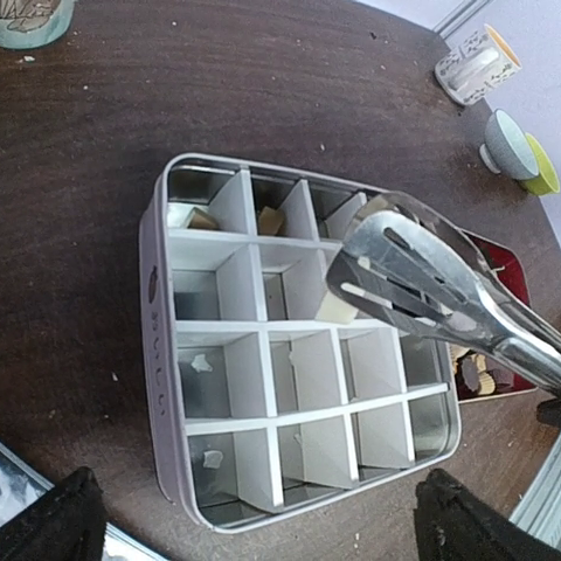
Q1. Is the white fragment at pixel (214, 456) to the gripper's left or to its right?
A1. Left

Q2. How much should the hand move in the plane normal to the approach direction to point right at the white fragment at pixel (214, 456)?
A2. Left 1.0 inches / down 3.1 inches

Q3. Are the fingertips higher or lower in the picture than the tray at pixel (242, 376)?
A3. Lower

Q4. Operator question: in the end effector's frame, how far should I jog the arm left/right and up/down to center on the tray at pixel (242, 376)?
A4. Left 0.4 inches / down 1.3 inches

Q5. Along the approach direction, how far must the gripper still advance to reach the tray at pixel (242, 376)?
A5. 3.9 inches

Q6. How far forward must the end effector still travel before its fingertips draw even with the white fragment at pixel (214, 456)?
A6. 3.3 inches

